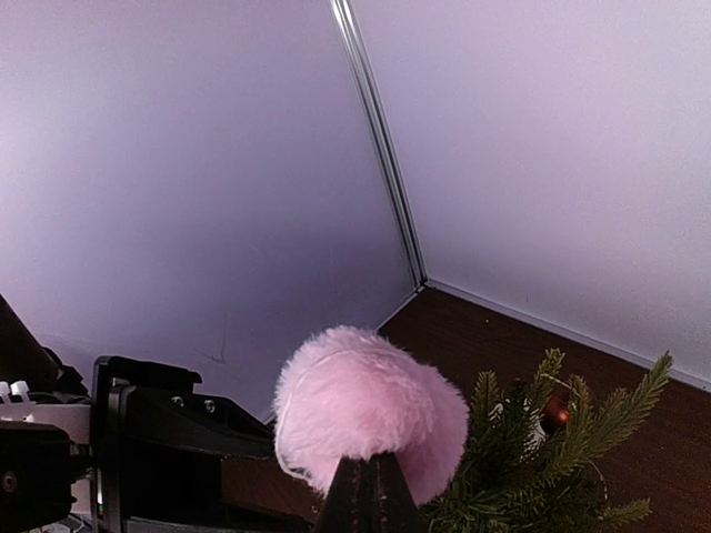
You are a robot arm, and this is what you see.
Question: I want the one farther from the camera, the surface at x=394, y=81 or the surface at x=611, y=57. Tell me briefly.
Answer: The surface at x=394, y=81 is further away.

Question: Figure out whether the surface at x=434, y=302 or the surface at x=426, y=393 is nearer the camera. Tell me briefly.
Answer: The surface at x=426, y=393, it seems.

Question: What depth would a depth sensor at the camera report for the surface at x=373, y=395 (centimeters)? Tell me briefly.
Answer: Close to 9.2 centimeters.

